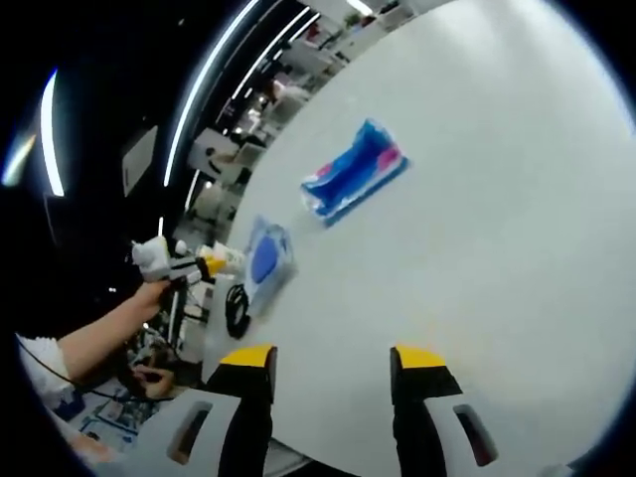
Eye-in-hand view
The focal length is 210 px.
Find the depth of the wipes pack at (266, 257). Estimated at 34.5 centimeters.
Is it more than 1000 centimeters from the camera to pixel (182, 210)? no
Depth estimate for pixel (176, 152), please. Estimated at 345.2 centimeters.
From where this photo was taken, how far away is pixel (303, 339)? The depth is 20.6 centimeters.
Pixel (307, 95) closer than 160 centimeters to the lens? no
